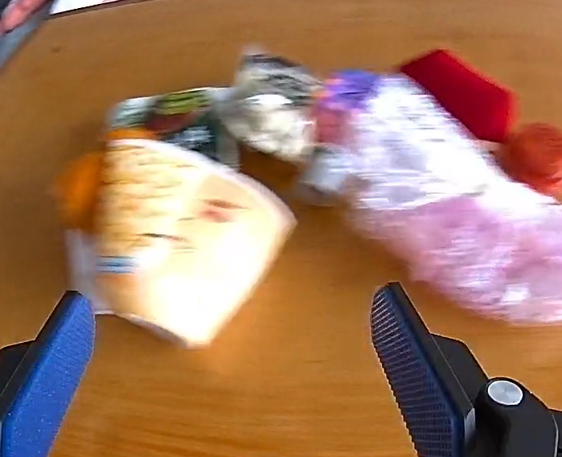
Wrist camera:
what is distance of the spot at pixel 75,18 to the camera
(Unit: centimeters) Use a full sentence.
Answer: The distance from the camera to the spot at pixel 75,18 is 50.7 centimeters.
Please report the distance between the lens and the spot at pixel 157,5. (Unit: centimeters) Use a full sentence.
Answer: From the lens, the spot at pixel 157,5 is about 48.5 centimeters away.
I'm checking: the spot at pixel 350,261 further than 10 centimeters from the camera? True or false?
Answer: True
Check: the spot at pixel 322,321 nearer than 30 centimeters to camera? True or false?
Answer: True
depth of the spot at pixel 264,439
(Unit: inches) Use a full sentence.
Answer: The range from the camera to the spot at pixel 264,439 is 8.1 inches.
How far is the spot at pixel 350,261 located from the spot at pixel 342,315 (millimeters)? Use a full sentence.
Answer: Taking depth into account, the spot at pixel 350,261 and the spot at pixel 342,315 are 32 millimeters apart.
